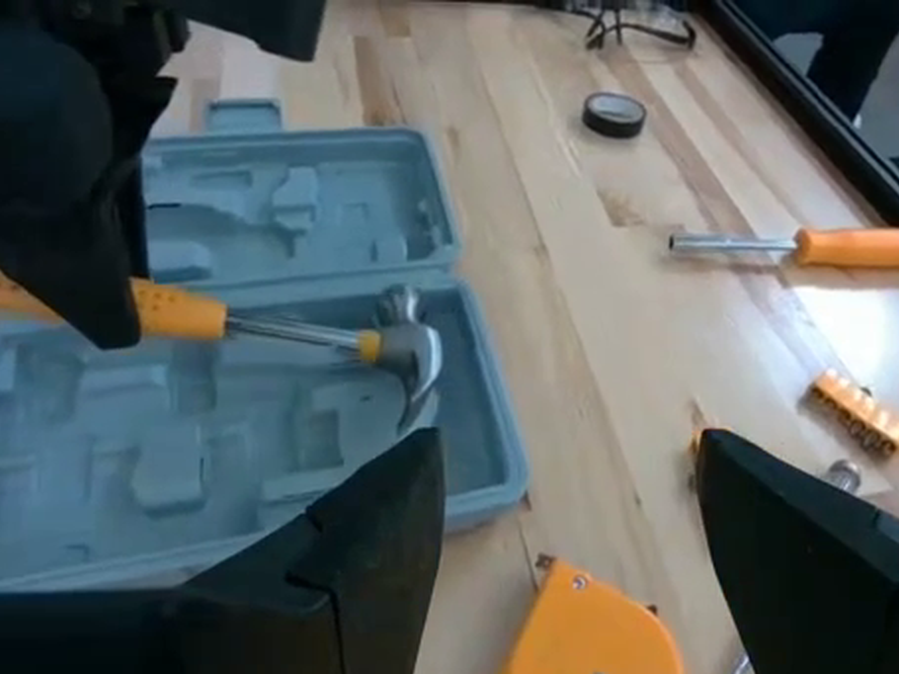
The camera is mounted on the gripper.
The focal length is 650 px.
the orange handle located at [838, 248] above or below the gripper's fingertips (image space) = above
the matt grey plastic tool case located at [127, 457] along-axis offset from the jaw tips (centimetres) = 12.0
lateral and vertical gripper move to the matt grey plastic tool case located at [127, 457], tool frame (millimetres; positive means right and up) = -165, -68
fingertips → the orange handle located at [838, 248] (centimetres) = 33.4
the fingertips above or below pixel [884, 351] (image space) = below
